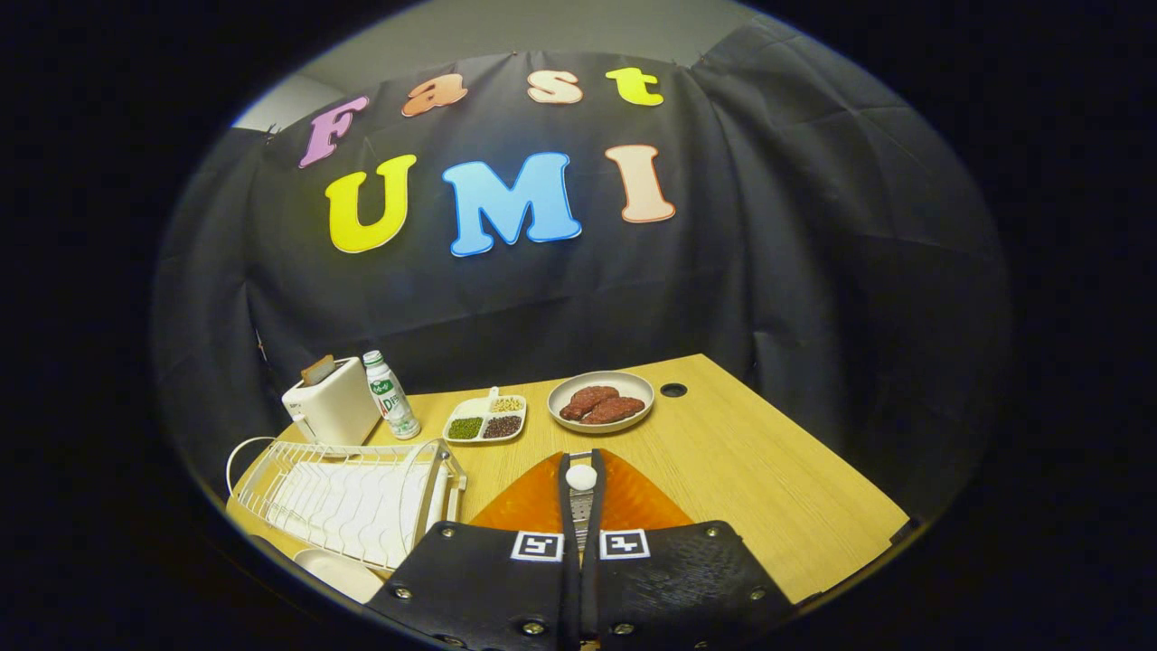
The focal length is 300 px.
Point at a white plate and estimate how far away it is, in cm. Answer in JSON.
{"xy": [633, 387], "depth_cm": 55.1}
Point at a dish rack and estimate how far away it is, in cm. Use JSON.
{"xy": [383, 500], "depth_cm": 28.0}
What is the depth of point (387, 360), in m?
0.713
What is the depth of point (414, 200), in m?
0.642
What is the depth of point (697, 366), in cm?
64.0
